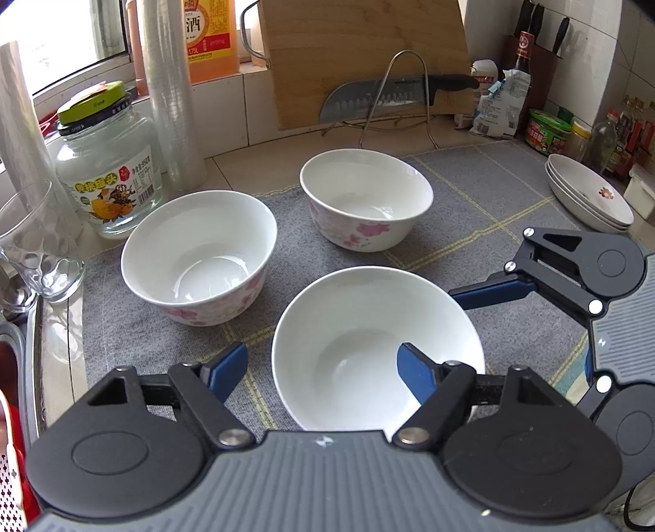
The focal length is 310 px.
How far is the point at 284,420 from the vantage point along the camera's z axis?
0.546ft

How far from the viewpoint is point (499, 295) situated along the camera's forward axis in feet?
0.516

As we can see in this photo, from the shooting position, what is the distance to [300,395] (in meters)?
0.144

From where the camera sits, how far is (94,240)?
0.854ft

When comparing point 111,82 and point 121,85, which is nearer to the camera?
point 121,85

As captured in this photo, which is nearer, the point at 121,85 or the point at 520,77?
the point at 121,85

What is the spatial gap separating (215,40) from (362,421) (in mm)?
411

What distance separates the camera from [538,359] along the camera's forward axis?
0.196m

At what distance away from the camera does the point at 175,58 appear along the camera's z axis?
0.215 meters

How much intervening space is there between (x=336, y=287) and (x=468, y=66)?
48.2 cm

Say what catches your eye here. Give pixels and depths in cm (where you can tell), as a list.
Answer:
- wooden cutting board (364,53): 30.3 cm
- cleaver (393,96): 34.0 cm
- glass mug (37,242)
- glass jar (107,164)
- kitchen desk (254,164): 35.9 cm

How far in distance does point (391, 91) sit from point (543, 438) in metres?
0.397

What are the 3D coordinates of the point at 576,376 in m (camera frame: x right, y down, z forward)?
(0.215, 0.087, 0.182)

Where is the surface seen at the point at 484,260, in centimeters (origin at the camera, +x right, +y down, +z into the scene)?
(15.3, -1.4, 26.4)

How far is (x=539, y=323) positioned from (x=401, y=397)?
0.153 m

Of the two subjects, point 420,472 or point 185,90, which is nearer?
point 420,472

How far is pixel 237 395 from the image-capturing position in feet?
0.575

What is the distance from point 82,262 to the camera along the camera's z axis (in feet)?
0.765
